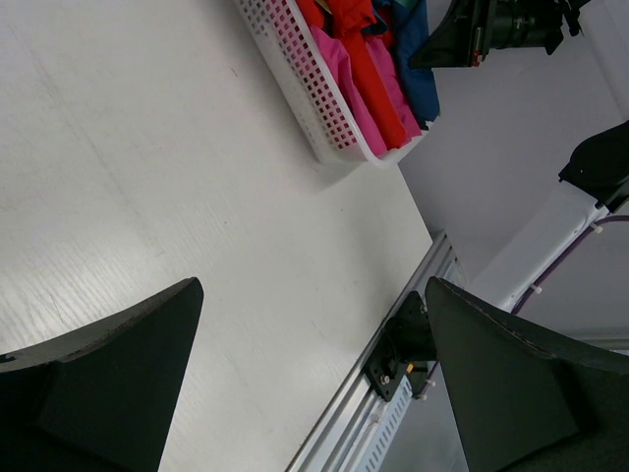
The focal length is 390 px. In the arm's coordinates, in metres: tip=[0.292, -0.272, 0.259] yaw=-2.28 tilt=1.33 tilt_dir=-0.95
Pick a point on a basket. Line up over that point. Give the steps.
Basket: at (276, 24)
Spot straight below the gripper: (101, 335)
Offset right in the picture ~ 0.112 m
Offset up in the picture ~ 0.379 m
Picture right, in the arm's axes = (cos(yaw), sin(yaw)) = (cos(-2.28), sin(-2.28)) = (-0.651, -0.759)
Picture up, in the arm's axes = (-sin(yaw), cos(yaw)) = (0.759, -0.651)
Move = offset right * picture right + offset up * picture up = 0.112 * (-0.651, -0.759) + 0.379 * (0.759, -0.651) = (0.215, -0.332) m
Target = tip + move = (0.292, -0.272) + (0.215, -0.332) = (0.507, -0.604) m
Distance to move = sqrt(0.215**2 + (-0.332)**2) = 0.396 m
Lined up already (within 0.02 m)? 0.396 >= 0.02, so no
